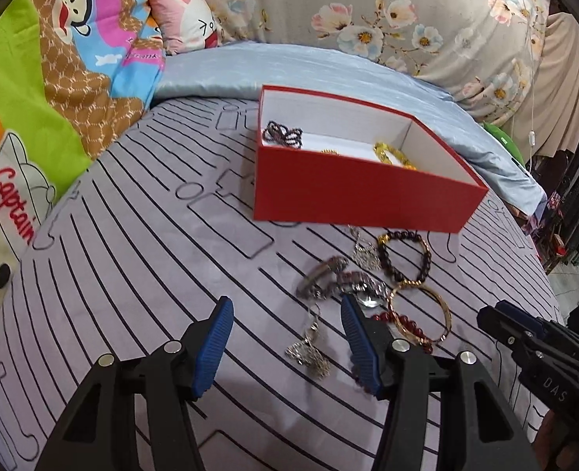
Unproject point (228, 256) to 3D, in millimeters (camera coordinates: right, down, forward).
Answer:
(-43, 15, 165)

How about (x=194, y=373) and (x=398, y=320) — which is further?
(x=398, y=320)

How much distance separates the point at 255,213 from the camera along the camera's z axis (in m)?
0.185

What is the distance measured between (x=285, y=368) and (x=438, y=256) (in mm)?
173

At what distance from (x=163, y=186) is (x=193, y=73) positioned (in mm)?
363

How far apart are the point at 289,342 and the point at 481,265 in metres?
0.223

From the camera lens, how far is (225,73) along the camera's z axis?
40.0 cm

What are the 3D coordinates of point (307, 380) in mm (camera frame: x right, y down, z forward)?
(11, 81, 118)

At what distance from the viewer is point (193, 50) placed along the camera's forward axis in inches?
25.94

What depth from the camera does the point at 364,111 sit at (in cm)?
29.4

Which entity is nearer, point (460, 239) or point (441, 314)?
point (441, 314)

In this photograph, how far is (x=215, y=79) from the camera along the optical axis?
36.5 centimetres

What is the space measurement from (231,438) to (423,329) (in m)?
0.145

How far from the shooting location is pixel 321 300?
155 mm

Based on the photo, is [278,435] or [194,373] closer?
[194,373]

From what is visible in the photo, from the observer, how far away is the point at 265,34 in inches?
32.86

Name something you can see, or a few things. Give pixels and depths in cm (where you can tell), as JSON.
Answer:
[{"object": "blue quilt", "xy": [324, 68]}, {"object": "silver pendant", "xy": [309, 351], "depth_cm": 13.1}, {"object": "red box", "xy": [360, 193], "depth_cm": 17.6}, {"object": "dark bead bracelet", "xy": [405, 256]}, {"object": "cartoon blanket", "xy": [29, 99]}, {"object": "gold bangle", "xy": [418, 310]}]

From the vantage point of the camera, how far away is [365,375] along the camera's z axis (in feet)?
0.245
